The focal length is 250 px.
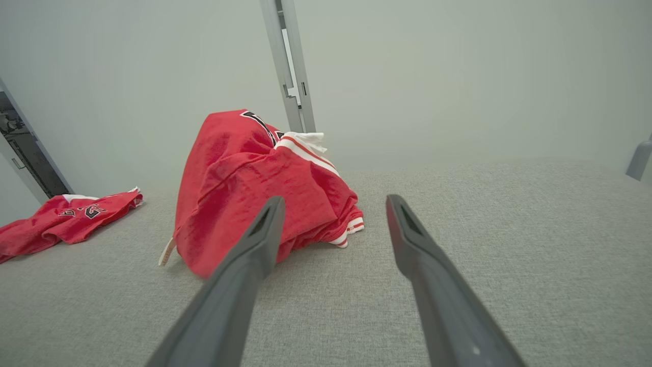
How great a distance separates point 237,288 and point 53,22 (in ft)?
3.740

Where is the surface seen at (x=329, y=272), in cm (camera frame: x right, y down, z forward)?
(0.4, 9.1, 25.4)

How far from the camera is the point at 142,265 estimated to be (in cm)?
31.1

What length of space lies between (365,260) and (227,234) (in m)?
0.138

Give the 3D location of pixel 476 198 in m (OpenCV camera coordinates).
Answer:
(0.200, 0.020, 0.331)

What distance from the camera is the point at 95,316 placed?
255 millimetres

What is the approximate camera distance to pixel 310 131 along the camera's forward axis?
2.509ft

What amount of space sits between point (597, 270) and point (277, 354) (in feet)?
0.945

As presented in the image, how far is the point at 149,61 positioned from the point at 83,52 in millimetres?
226

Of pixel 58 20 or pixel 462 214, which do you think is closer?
pixel 462 214

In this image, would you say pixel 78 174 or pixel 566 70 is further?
pixel 78 174

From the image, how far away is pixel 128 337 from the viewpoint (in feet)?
0.752

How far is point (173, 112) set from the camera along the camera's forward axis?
31.11 inches

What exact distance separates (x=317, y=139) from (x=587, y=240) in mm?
295

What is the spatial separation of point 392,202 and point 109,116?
1070 mm

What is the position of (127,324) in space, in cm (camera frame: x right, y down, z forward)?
(-19.6, 13.9, 24.0)

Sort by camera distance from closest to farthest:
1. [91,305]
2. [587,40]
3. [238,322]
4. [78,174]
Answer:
[238,322], [91,305], [587,40], [78,174]

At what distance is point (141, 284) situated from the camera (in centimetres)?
28.3

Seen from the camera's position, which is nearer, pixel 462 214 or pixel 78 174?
pixel 462 214

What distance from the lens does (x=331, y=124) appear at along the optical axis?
2.441 ft

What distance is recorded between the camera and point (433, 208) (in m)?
0.323

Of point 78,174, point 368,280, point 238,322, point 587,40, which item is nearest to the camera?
point 238,322

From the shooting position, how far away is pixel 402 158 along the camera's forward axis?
76.3 centimetres
